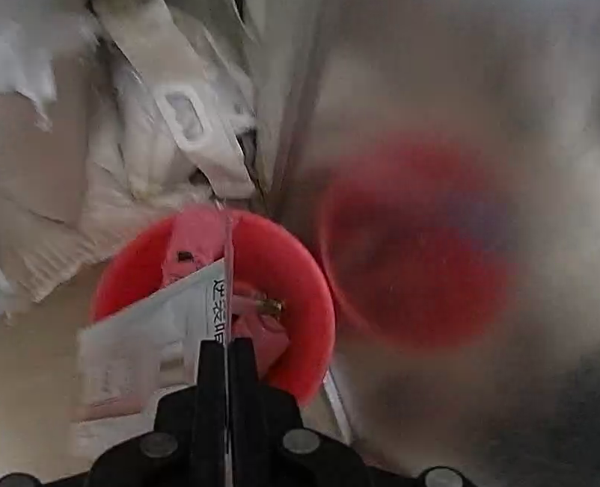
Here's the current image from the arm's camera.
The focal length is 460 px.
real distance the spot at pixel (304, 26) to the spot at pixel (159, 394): 0.183 metres
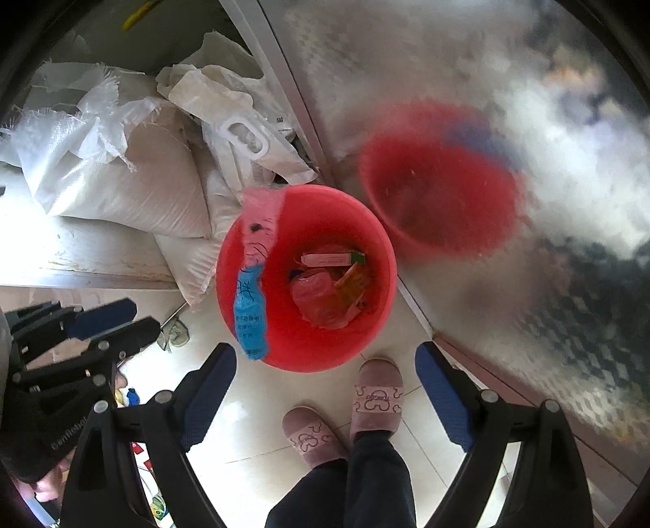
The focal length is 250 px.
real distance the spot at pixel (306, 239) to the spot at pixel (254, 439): 0.550 metres
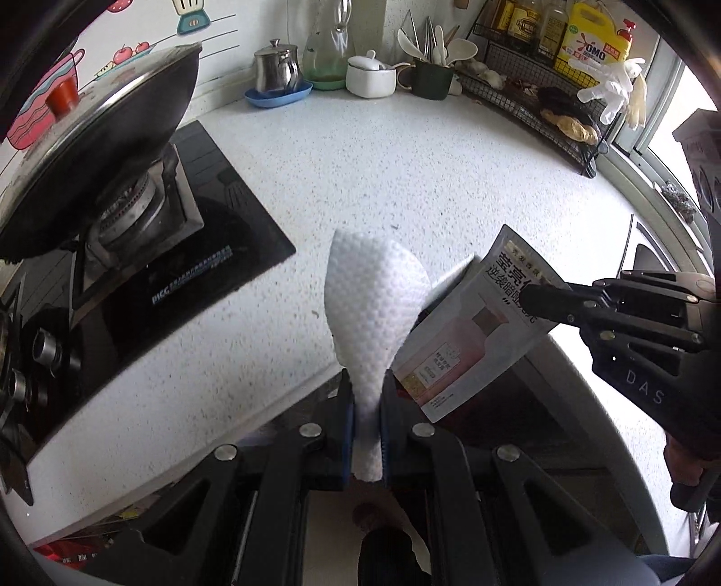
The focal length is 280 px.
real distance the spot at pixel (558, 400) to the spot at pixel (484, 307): 0.190 metres
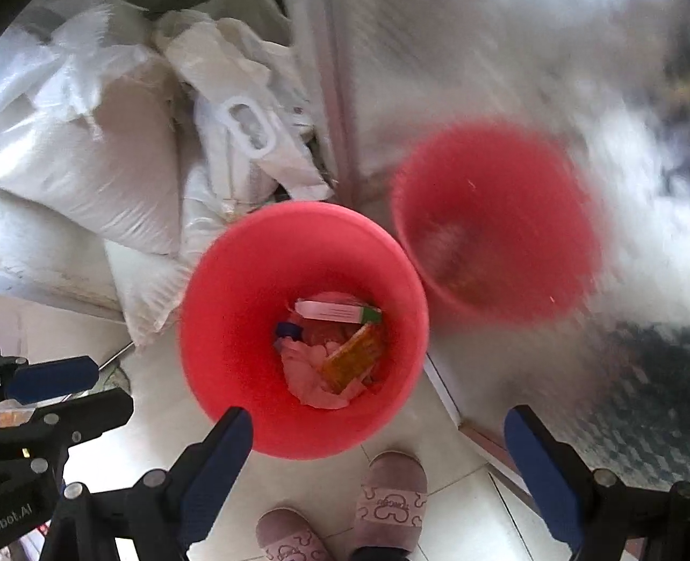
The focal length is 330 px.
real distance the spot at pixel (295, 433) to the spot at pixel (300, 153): 0.284 metres
